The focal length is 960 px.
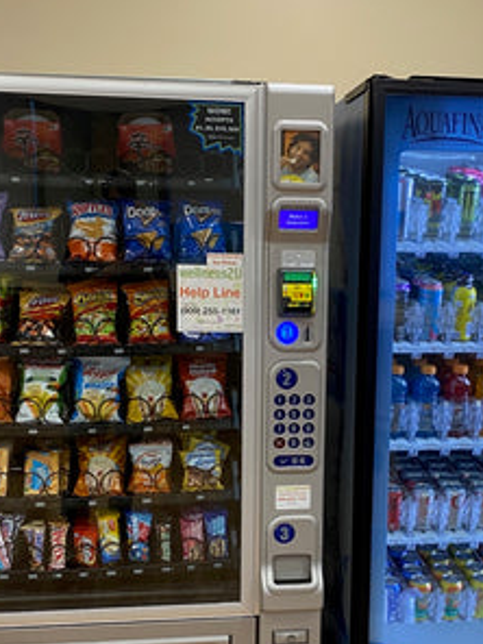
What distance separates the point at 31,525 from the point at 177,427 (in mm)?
505

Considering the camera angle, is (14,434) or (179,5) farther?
(179,5)

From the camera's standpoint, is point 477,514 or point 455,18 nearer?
point 477,514

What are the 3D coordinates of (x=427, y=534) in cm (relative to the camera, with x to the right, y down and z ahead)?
(55, 63, 279)

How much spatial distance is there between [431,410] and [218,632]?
2.91 feet

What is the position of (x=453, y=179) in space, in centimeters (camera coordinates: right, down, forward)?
(60, -40, 278)

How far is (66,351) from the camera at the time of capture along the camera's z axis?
260cm

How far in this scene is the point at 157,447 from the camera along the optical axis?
8.93 ft

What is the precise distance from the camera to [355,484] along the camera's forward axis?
2635 millimetres

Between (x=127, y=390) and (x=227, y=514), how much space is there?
0.45 metres

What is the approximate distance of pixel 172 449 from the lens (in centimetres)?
275

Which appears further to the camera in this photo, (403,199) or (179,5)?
(179,5)

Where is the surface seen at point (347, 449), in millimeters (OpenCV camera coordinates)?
(305, 368, 2754)

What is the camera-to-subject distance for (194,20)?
335cm

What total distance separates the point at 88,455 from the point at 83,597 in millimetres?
394

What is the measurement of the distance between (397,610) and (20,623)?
3.61ft

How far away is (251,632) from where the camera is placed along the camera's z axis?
2560 mm

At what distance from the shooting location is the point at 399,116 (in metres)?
2.57

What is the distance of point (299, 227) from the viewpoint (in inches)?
97.1

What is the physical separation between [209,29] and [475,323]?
1379 millimetres

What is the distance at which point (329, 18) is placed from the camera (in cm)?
339
